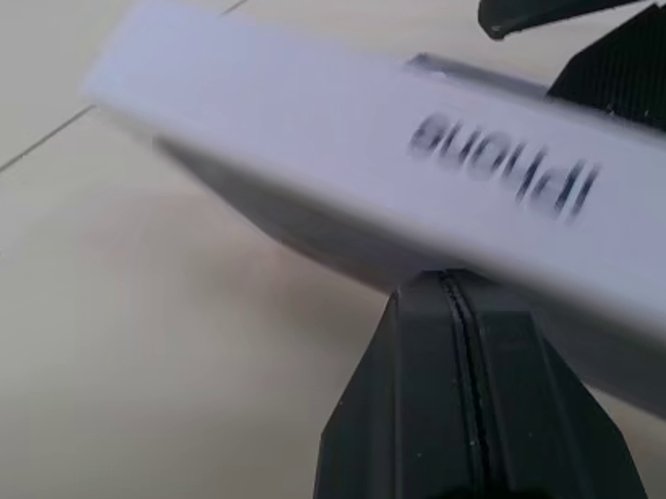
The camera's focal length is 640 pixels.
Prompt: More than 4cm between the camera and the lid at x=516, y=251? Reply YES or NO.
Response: YES

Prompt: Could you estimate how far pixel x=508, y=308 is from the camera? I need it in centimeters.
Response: around 7.4cm

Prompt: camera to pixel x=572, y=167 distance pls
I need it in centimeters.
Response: around 8.8cm

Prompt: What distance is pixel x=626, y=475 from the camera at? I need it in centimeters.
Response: around 6.0cm

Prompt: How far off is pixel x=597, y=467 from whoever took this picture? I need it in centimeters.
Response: around 5.9cm

